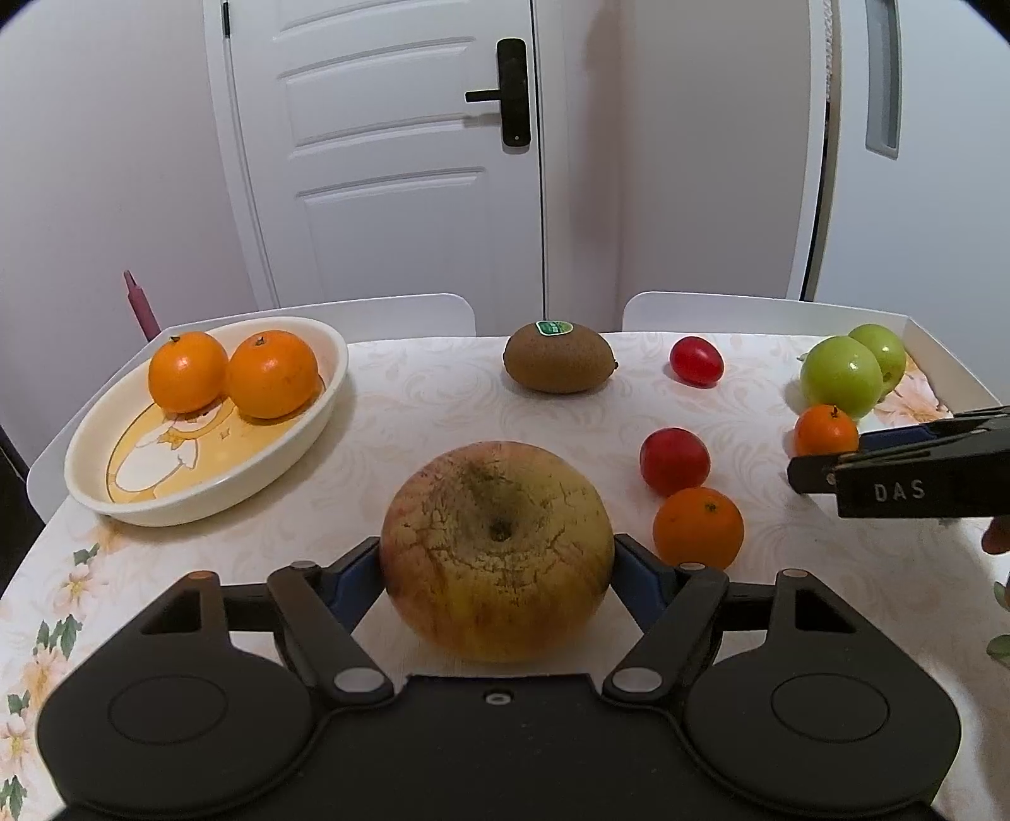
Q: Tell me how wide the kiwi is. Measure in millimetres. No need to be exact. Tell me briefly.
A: The true width of the kiwi is 42 mm.
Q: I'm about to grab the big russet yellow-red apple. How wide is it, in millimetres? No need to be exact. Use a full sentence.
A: To fit around the big russet yellow-red apple, the fingers should spread 65 mm.
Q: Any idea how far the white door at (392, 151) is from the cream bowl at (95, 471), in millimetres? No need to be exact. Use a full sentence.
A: Measured point to point, the white door and the cream bowl are 1007 mm apart.
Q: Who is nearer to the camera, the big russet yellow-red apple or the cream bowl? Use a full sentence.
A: Looking at the big russet yellow-red apple and the cream bowl, what sits nearer the lens is the big russet yellow-red apple.
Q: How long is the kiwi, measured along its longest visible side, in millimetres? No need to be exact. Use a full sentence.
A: In the real world, the longest dimension of the kiwi is about 63 mm.
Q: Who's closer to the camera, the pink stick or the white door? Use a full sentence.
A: Of the white door and the pink stick, the one nearer the lens is the pink stick.
